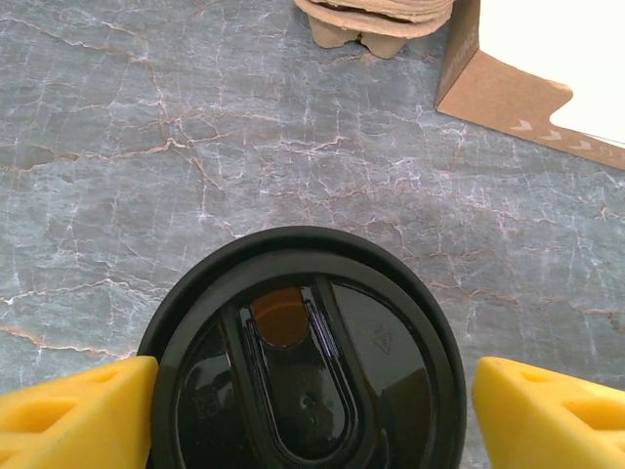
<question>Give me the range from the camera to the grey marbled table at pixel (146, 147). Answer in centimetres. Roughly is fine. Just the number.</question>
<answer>23</answer>
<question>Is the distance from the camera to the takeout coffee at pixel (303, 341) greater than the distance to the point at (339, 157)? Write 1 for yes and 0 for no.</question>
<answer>0</answer>
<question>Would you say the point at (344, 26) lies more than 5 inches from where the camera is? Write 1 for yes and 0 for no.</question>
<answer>1</answer>
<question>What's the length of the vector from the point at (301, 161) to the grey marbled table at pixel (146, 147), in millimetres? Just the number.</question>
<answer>96</answer>
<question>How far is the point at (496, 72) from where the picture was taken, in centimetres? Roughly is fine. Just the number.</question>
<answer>22</answer>
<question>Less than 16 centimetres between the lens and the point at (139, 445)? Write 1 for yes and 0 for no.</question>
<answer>1</answer>
